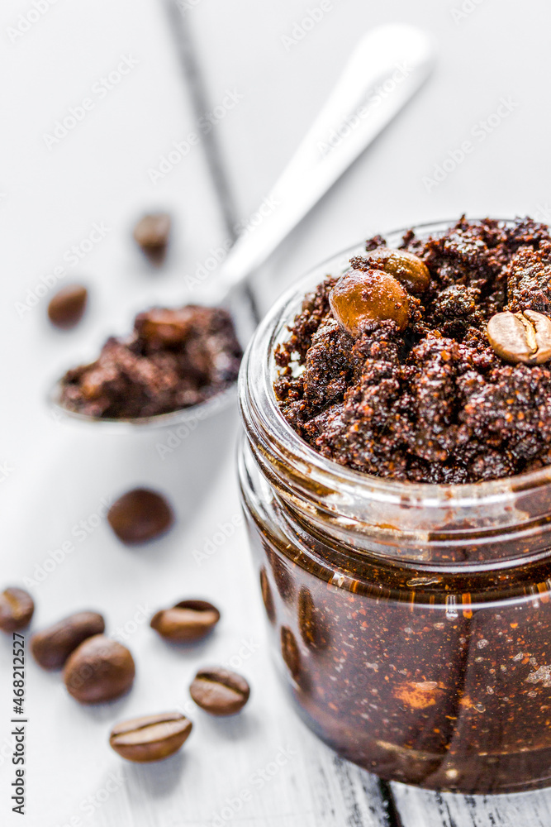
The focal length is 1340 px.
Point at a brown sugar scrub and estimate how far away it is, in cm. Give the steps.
Position in the image: (157, 365)
Edge pixels: (61, 403), (235, 336)
Size in the image = sqrt((235 - 61)^2 + (403 - 336)^2) = 186 px
True size ≈ 3.0 cm
Distance = focal length * true size / size in the image = 1340 * 3.0 / 186 = 21.6 cm
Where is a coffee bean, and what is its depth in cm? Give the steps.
Position in the image: (150, 736)
Edge pixels: (111, 745), (191, 728)
Size in the image = sqrt((191 - 111)^2 + (745 - 728)^2) = 82 px
True size ≈ 1.1 cm
Distance = focal length * true size / size in the image = 1340 * 1.1 / 82 = 18.0 cm
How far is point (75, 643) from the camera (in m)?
0.190
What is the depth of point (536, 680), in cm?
15.5
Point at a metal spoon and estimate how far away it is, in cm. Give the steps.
Position in the image: (311, 179)
Edge pixels: (135, 424), (413, 27)
Size in the image = sqrt((413 - 135)^2 + (424 - 27)^2) = 485 px
True size ≈ 8.4 cm
Distance = focal length * true size / size in the image = 1340 * 8.4 / 485 = 23.2 cm
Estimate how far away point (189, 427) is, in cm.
21.4
